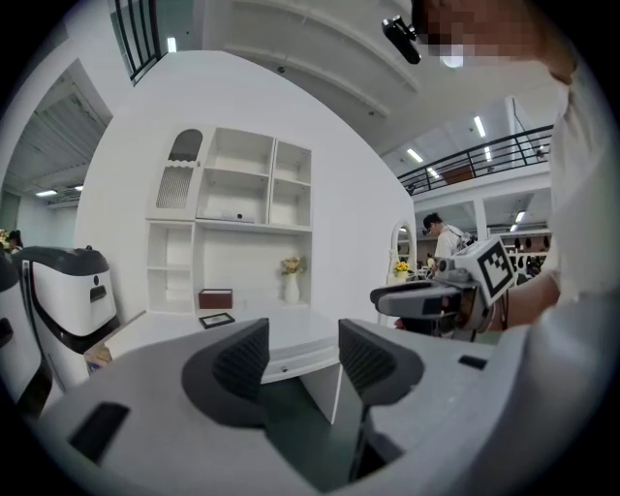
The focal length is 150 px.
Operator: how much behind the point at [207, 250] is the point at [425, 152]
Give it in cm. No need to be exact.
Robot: 230
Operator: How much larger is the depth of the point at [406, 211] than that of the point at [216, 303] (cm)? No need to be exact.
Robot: 119
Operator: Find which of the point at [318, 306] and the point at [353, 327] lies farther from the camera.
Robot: point at [318, 306]
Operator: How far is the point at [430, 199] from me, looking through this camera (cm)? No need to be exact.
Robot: 313
